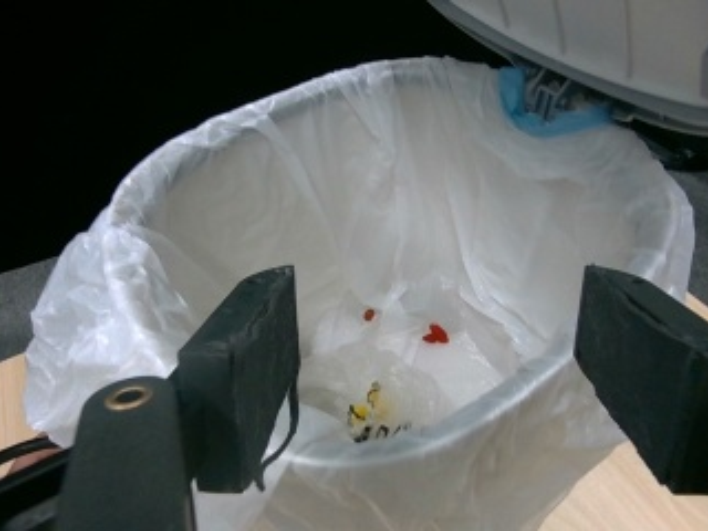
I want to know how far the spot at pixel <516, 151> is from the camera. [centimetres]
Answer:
21.9 cm
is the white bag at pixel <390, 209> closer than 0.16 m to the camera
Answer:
no
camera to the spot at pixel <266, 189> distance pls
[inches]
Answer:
10.3 in
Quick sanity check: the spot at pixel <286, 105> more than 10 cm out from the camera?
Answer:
yes
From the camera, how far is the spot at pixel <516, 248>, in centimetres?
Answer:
26.5 cm
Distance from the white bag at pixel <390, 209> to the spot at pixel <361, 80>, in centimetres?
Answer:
9.0 cm
